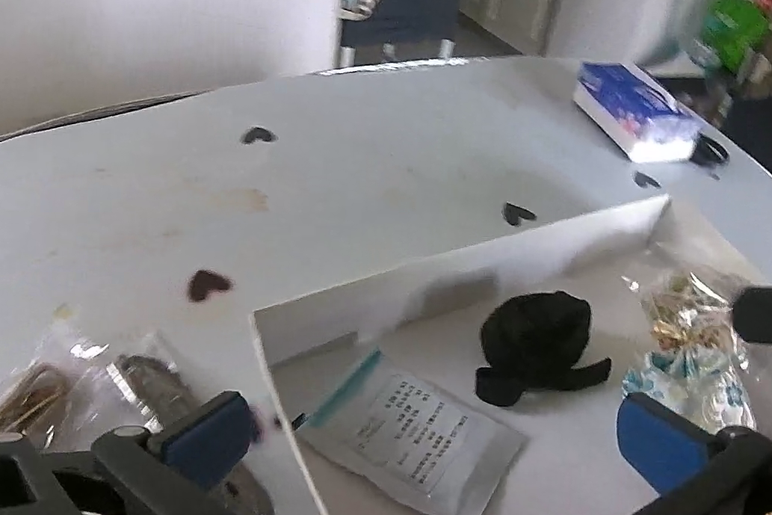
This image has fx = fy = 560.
[request] Which is safer from a crop that removes the bottom part of the photo, the blue-white packet at (433, 452) or the black scrunchie?
[reply] the black scrunchie
[request] Pushing the white box at (569, 482) from its right side in the image, would it travel toward the middle or the edge of the photo?
[reply] the middle
[request] Rotate the picture 90 degrees clockwise: which edge, bottom or top, is the black scrunchie now closer to?
[reply] bottom
